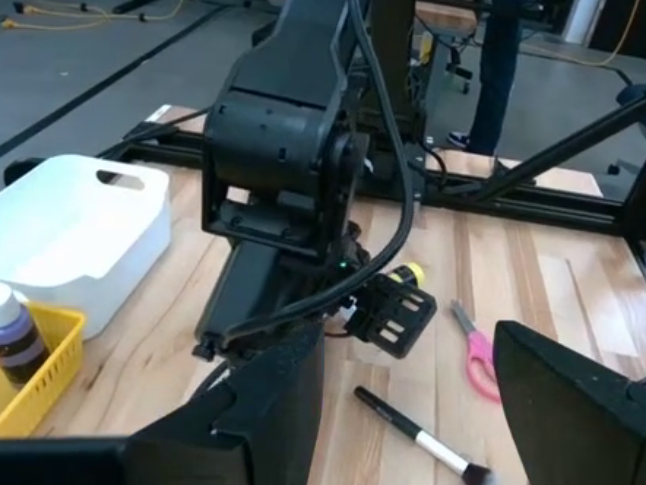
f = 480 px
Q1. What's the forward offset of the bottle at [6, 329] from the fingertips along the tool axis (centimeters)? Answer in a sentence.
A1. Along where the gripper points, the separation between its tips and the bottle at [6, 329] is 20.8cm.

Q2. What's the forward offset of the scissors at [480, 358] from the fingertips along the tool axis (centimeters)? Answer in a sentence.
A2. Along where the gripper points, the separation between its tips and the scissors at [480, 358] is 31.5cm.

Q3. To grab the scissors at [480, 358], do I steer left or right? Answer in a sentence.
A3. The lateral correction needed for the scissors at [480, 358] is to the right.

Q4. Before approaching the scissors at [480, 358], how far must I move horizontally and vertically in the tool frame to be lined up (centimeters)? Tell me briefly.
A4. Move the gripper 9.4cm to the right and 19.5cm down.

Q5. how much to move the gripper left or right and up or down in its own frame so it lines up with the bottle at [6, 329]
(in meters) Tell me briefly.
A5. Shift 0.280m to the left and 0.107m down.

